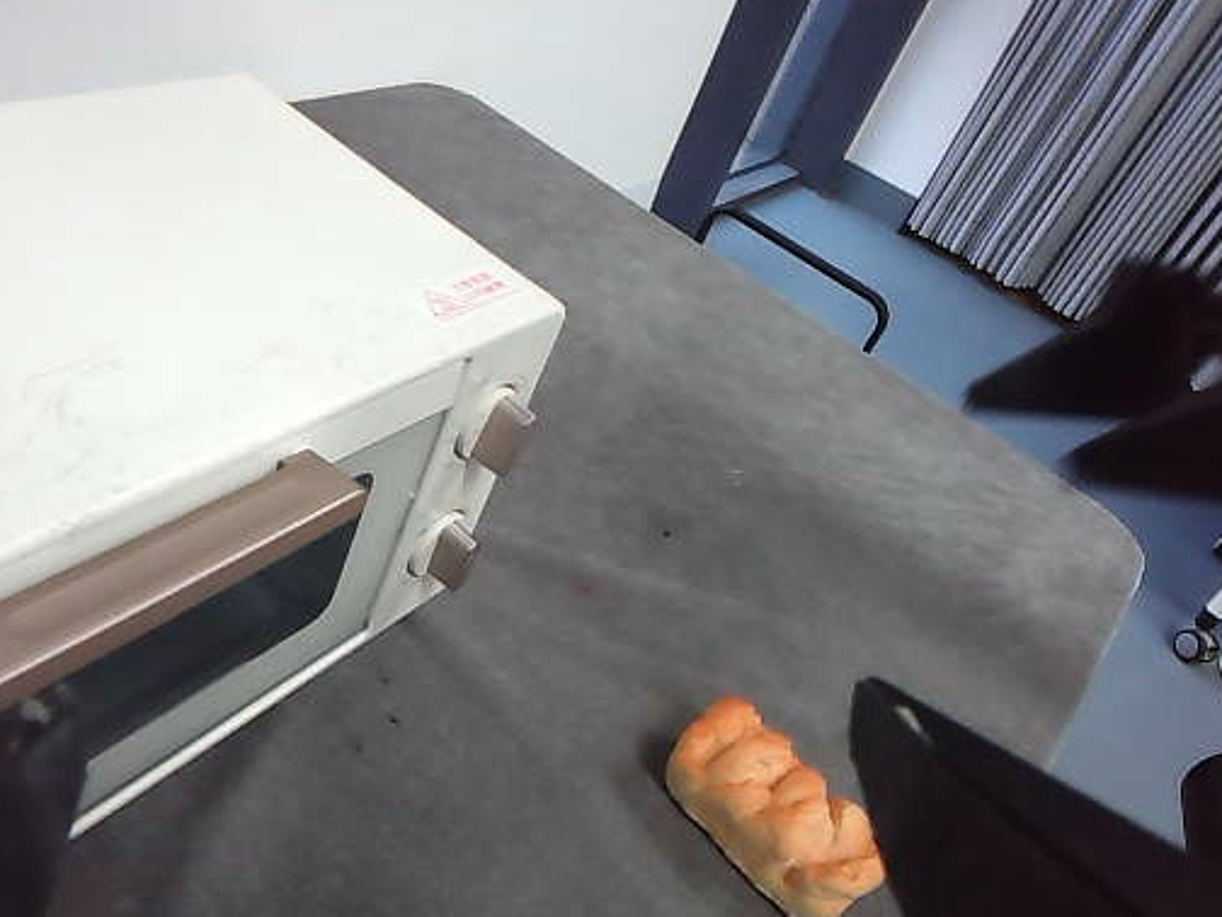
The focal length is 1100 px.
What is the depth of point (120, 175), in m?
0.425
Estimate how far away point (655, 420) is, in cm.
80.1
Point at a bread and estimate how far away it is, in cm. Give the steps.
Location: (801, 845)
Edges: (730, 858), (816, 773)
Size in pixels = sqrt((816 - 730)^2 + (858 - 773)^2) = 121 px
Actual size: about 5.6 cm
Distance from the camera = focal length * actual size / size in pixels = 1100 * 5.6 / 121 = 50.9 cm
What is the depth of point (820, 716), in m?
0.619
